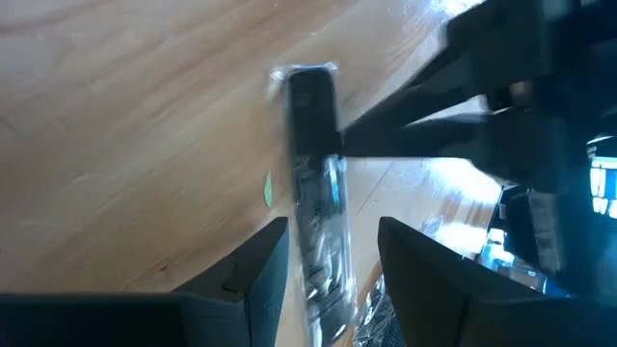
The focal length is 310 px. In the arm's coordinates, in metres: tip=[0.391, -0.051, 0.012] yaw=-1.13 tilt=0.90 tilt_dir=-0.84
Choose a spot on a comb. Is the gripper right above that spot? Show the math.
Comb: pixel (313, 193)
Spot straight below the gripper: (294, 221)
Gap right in the image ≈ 0.011 m
Gap up in the image ≈ 0.009 m
Image right, in the arm's axes = (cos(yaw), sin(yaw)) = (cos(-1.13), sin(-1.13)) = (0.427, -0.904)
Image up, in the arm's axes = (-sin(yaw), cos(yaw)) = (0.904, 0.427)
Move = gap right × image right + gap up × image up = 0.011 × (0.427, -0.904) + 0.009 × (0.904, 0.427) = (0.013, -0.006) m
Target = tip + move = (0.391, -0.051) + (0.013, -0.006) = (0.404, -0.057) m
Distance to move = √(0.013² + (-0.006)²) = 0.014 m
Lined up (within 0.02 m)? 0.014 < 0.02, so yes
